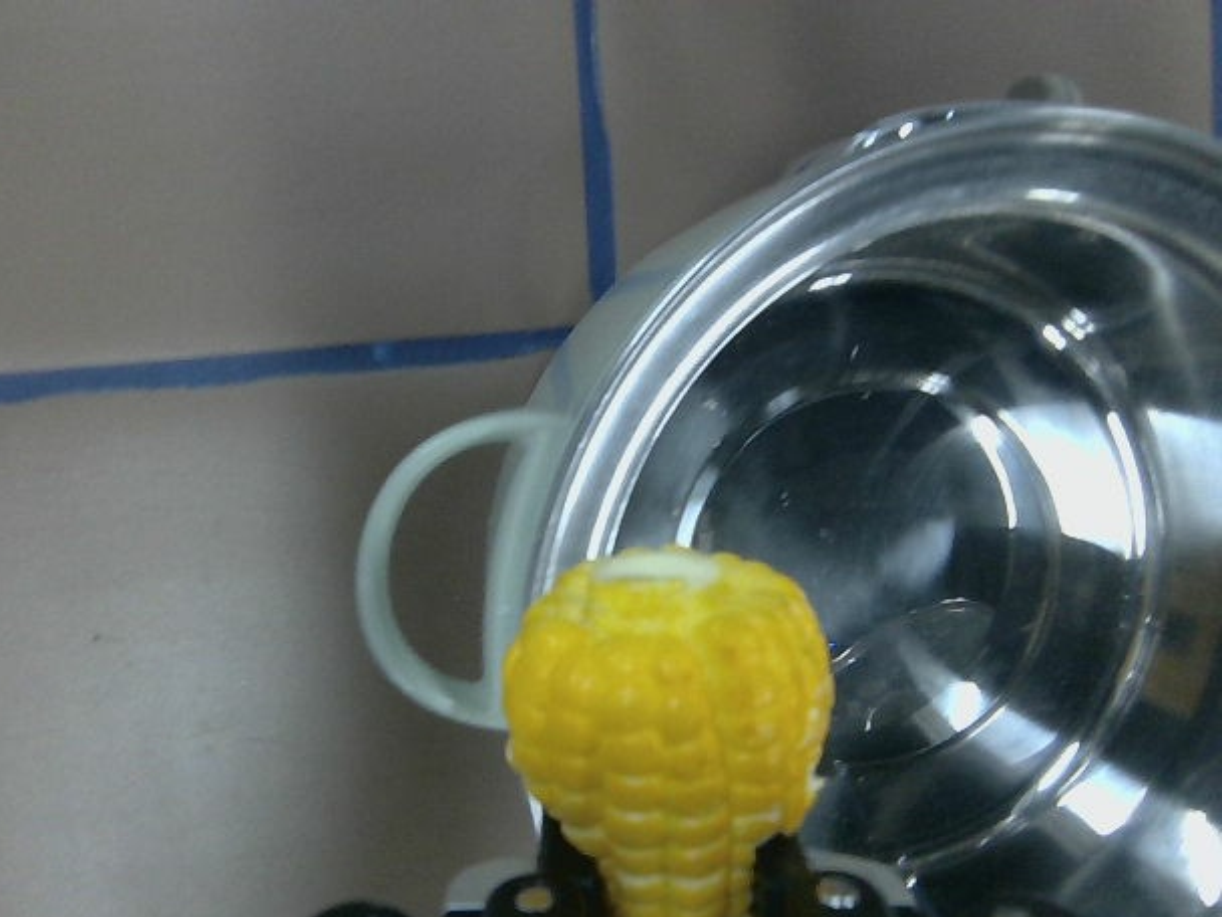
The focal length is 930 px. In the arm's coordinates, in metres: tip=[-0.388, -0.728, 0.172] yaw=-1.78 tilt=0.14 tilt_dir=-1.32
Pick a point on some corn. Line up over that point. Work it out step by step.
Corn: at (670, 684)
Going straight down, the gripper lands at: (656, 819)
Error right in the image ~ -0.005 m
Error up in the image ~ 0.033 m
Image right, in the arm's axes = (cos(yaw), sin(yaw)) = (cos(-1.78), sin(-1.78)) = (-0.208, -0.978)
Image up, in the arm's axes = (-sin(yaw), cos(yaw)) = (0.978, -0.208)
Move = error right * image right + error up * image up = -0.005 * (-0.208, -0.978) + 0.033 * (0.978, -0.208) = (0.033, -0.002) m
Target = tip + move = (-0.388, -0.728) + (0.033, -0.002) = (-0.355, -0.730) m
Length of the move = sqrt(0.033**2 + (-0.002)**2) = 0.033 m
Lined up already (within 0.02 m)? 0.033 >= 0.02, so no
